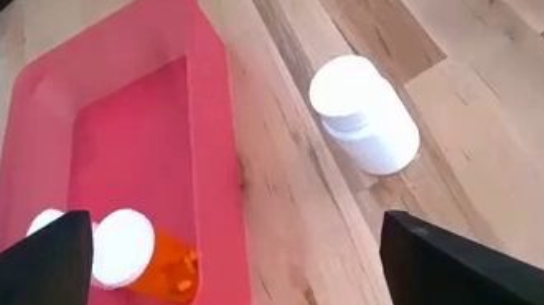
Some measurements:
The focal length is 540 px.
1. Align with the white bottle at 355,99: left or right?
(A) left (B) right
(B) right
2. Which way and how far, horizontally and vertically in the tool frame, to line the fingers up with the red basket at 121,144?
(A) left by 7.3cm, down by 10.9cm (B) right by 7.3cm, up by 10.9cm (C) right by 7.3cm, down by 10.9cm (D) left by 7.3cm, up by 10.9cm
(A) left by 7.3cm, down by 10.9cm
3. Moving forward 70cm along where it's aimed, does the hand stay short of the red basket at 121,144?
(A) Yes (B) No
(B) No
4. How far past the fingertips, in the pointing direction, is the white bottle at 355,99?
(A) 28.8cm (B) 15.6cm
(B) 15.6cm
